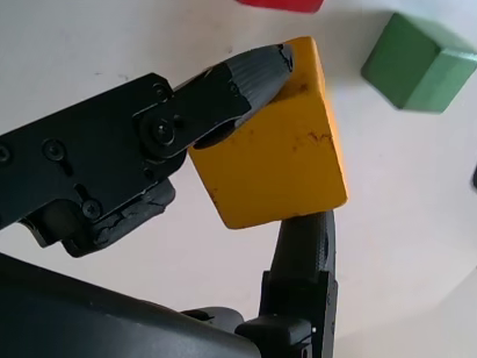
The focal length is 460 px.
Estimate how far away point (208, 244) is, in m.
0.406
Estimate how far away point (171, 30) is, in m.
0.246
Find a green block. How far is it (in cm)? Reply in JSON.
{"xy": [420, 64], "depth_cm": 29.2}
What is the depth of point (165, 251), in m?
0.388
